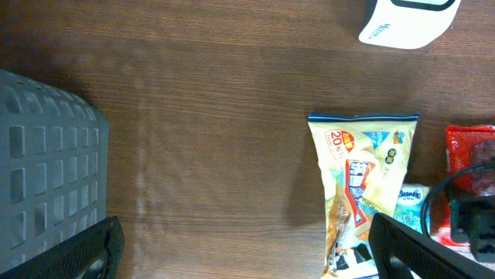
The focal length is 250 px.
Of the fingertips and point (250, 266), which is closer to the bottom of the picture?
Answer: point (250, 266)
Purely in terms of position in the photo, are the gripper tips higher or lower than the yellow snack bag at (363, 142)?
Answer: lower
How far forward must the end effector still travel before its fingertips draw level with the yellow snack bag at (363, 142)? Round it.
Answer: 22 centimetres
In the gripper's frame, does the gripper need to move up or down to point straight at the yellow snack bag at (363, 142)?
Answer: down
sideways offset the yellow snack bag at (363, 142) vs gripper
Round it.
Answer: 15 centimetres to the right
